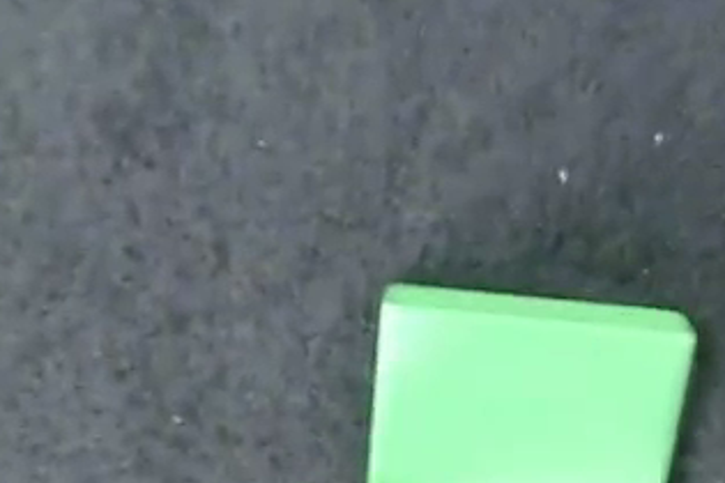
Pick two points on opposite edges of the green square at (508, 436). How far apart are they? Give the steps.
True span: about 3.7 cm
Edges: (374, 423), (674, 453)
Apparent span = sqrt((674 - 374)^2 + (453 - 423)^2) = 301 px
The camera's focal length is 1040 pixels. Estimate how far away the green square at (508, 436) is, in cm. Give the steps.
Depth = focal length * true span / apparent span = 1040 * 3.7 / 301 = 12.8 cm
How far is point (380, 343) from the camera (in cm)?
12.3
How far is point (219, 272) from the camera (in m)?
0.13
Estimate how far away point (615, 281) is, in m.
0.13
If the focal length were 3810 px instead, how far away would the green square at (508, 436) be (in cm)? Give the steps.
Depth = focal length * true span / apparent span = 3810 * 3.7 / 301 = 46.8 cm
